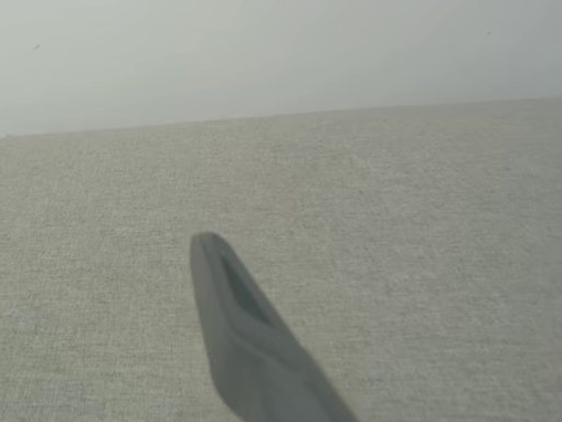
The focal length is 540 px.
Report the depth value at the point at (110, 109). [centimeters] 65.3 cm.
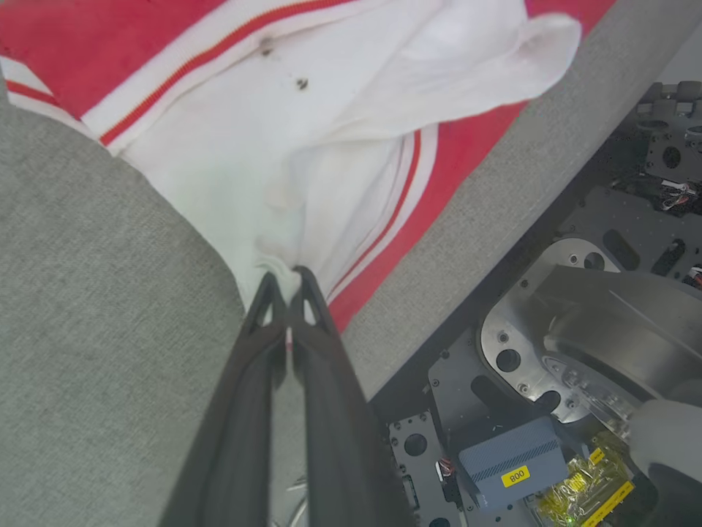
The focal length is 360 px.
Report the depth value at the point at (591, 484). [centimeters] 42.2 cm.
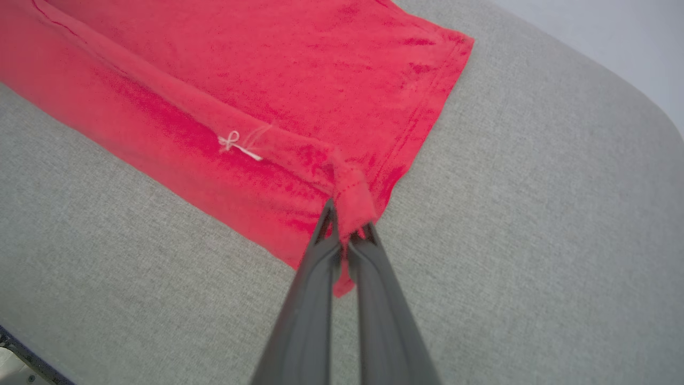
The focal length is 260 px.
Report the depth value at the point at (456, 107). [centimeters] 21.9 cm.
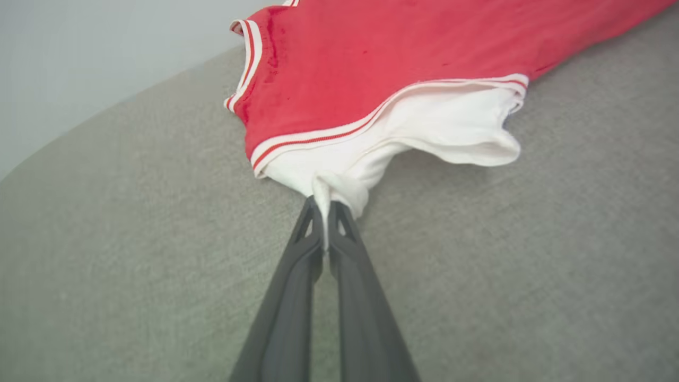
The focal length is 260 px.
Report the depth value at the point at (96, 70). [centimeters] 41.6 cm.
